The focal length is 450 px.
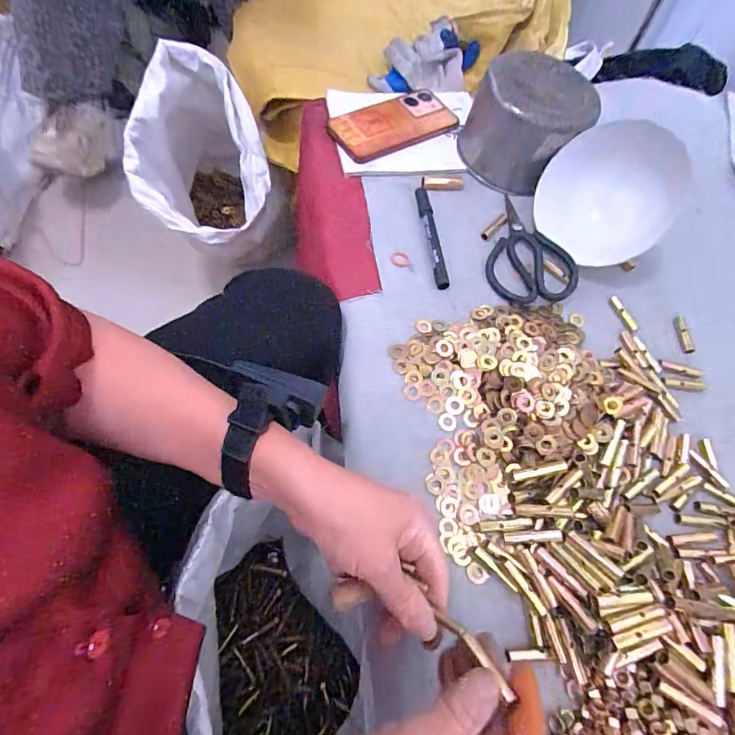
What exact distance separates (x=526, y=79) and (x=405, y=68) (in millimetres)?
339

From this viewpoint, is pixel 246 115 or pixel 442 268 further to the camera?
pixel 246 115

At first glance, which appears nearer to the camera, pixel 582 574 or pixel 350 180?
pixel 582 574

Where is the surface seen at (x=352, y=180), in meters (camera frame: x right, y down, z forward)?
(-0.018, -0.216, 0.521)

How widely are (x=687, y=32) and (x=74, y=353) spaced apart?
44.42 inches

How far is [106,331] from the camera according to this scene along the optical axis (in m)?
0.318

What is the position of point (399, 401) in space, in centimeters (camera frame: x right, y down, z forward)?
(2.9, 3.1, 41.2)

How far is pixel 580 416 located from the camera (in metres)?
0.397

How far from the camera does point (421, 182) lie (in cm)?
52.6

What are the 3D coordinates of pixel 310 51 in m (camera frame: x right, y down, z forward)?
(-0.111, -0.622, 0.888)

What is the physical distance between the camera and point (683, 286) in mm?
481

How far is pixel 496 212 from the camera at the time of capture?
0.524m

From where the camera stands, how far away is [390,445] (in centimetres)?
39.6

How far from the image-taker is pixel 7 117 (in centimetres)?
81.0

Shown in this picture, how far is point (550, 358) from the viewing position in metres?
0.411

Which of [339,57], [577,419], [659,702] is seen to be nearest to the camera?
[659,702]

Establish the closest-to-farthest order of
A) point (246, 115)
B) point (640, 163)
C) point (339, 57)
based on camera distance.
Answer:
point (640, 163) → point (246, 115) → point (339, 57)

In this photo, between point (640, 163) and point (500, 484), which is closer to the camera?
point (500, 484)

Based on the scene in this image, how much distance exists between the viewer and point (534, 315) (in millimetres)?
459

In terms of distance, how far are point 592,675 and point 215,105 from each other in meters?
0.878

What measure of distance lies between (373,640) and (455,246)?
0.500 meters

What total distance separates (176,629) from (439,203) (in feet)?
1.570

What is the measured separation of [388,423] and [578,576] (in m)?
0.187
